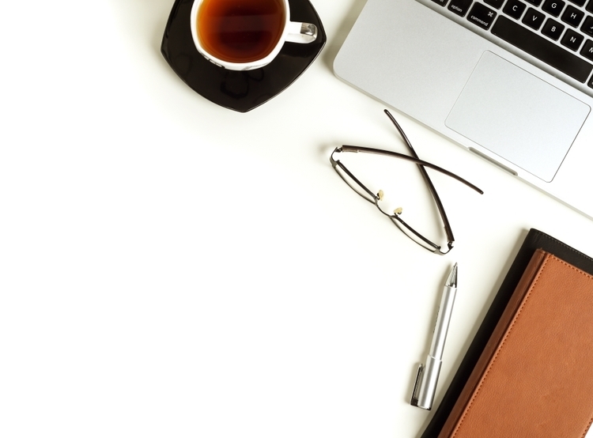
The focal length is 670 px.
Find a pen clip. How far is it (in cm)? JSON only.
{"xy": [417, 387], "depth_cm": 61.0}
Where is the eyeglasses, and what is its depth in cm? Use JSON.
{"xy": [380, 194], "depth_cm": 61.1}
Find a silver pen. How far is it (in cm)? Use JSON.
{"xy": [436, 349], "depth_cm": 60.6}
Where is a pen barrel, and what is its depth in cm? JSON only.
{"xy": [443, 322], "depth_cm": 60.7}
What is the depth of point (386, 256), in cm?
62.1
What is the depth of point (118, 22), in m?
0.62
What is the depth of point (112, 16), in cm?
62.0
